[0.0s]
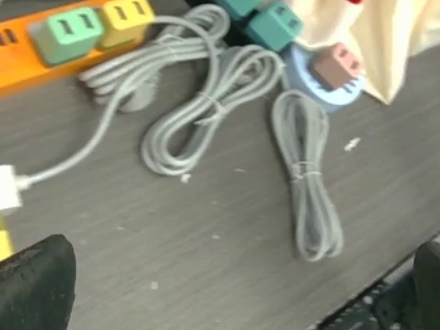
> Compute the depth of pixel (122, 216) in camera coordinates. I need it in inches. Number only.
19.7
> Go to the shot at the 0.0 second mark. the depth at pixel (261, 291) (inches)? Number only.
21.8
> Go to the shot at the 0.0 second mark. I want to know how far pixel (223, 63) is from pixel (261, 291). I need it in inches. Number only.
9.0
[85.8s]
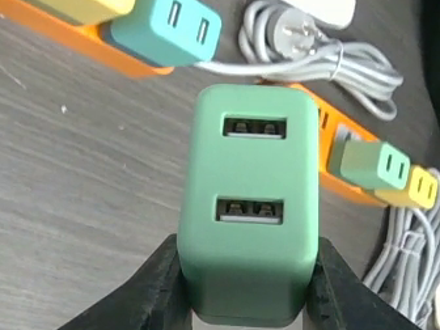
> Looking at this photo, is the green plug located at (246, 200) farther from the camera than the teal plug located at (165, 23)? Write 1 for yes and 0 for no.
0
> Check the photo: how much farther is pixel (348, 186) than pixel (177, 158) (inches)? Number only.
2.9
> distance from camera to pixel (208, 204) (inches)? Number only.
4.0
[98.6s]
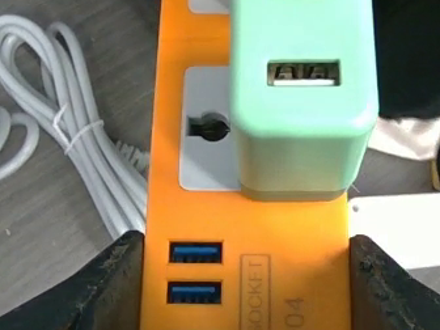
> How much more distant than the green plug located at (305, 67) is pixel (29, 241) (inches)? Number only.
10.1
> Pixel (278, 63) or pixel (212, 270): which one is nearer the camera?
pixel (278, 63)
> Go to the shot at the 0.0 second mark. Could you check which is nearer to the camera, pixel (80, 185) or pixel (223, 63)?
pixel (80, 185)
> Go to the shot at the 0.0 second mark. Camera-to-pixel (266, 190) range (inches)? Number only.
23.1
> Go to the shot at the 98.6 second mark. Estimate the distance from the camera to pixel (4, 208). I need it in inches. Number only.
13.9
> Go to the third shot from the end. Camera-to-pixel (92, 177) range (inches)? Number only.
19.5
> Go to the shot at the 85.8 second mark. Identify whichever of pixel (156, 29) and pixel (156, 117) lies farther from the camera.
pixel (156, 117)
